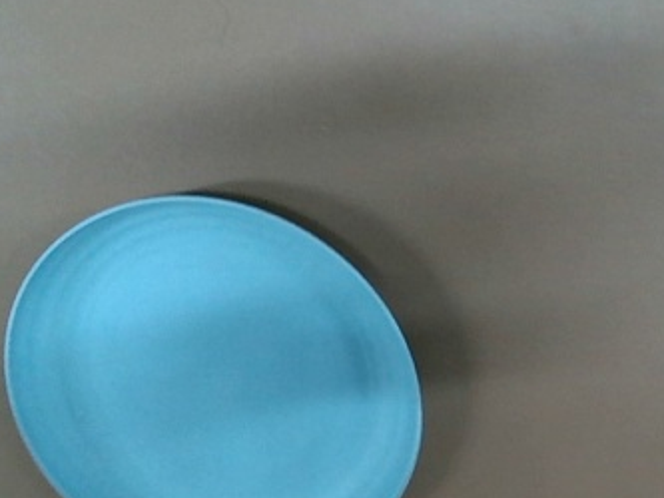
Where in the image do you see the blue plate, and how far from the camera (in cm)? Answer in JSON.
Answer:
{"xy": [212, 387], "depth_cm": 38.7}

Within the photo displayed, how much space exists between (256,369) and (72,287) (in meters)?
0.09

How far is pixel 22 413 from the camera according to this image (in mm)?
393

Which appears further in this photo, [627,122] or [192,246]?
[192,246]

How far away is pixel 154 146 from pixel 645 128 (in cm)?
21.2

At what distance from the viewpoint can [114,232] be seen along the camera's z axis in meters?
0.37

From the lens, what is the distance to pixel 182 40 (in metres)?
0.34

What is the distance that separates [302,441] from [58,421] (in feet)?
0.41

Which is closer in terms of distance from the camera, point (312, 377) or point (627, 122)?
point (627, 122)

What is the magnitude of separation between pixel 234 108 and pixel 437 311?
0.13 metres

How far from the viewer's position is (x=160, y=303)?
37.9cm

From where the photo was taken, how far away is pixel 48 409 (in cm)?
39.8

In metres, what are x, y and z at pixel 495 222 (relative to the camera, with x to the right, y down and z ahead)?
(0.072, -0.012, 0.337)

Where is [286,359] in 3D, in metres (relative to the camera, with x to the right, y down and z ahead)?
(-0.022, 0.054, 0.374)

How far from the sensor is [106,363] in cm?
39.4

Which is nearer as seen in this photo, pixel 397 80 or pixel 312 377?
pixel 397 80

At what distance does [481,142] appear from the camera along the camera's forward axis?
0.33 m

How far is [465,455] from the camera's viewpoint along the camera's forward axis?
37.2 centimetres
